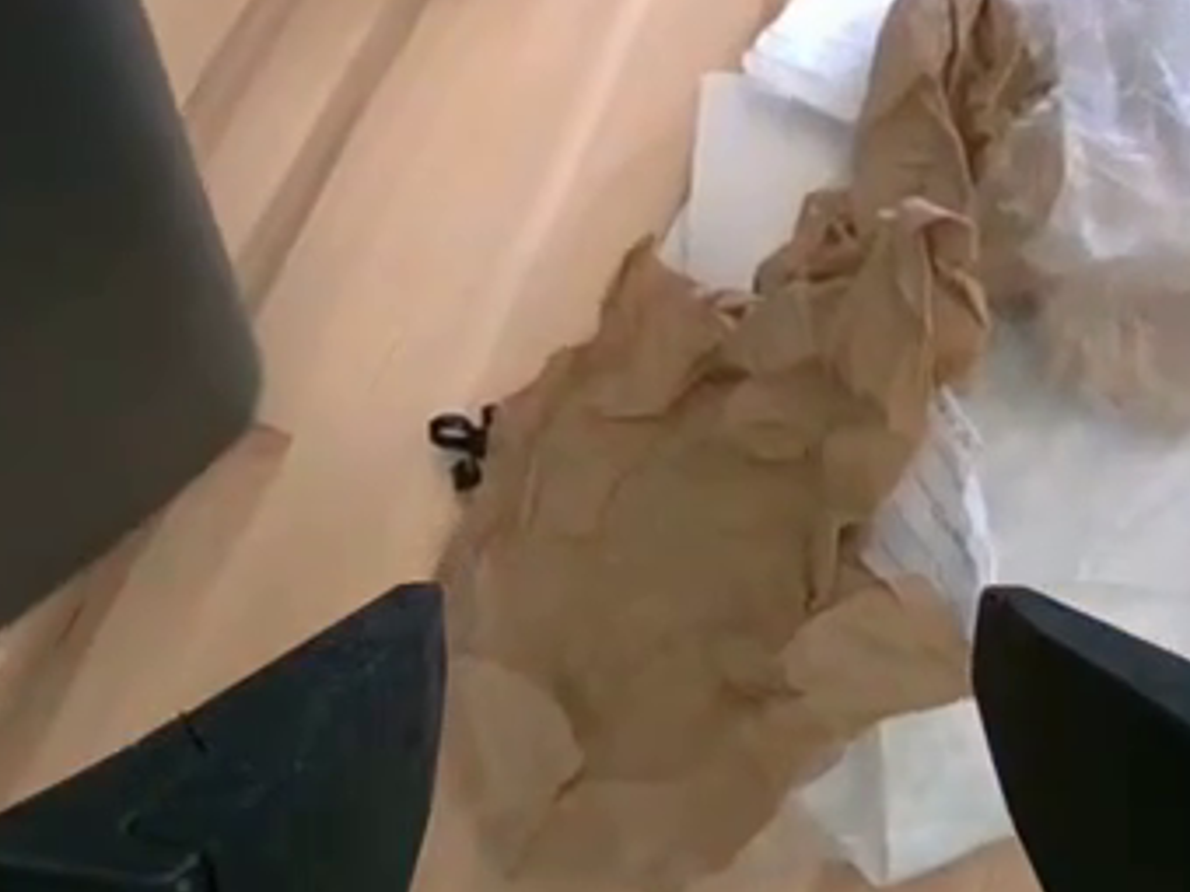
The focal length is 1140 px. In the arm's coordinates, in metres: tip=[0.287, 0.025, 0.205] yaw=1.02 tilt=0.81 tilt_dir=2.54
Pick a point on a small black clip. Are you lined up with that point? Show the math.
Small black clip: at (453, 432)
Going straight down, the gripper lands at: (576, 858)
Error right in the picture ≈ -0.037 m
Error up in the picture ≈ 0.115 m
Picture right, in the arm's axes = (cos(yaw), sin(yaw)) = (cos(1.02), sin(1.02)) = (0.523, 0.852)
Picture up, in the arm's axes = (-sin(yaw), cos(yaw)) = (-0.852, 0.523)
Move = error right × picture right + error up × picture up = -0.037 × (0.523, 0.852) + 0.115 × (-0.852, 0.523) = (-0.117, 0.029) m
Target = tip + move = (0.287, 0.025) + (-0.117, 0.029) = (0.170, 0.054) m
Distance to move = √((-0.117)² + 0.029²) = 0.121 m
Lined up (within 0.02 m)? 0.121 ≥ 0.02, so no
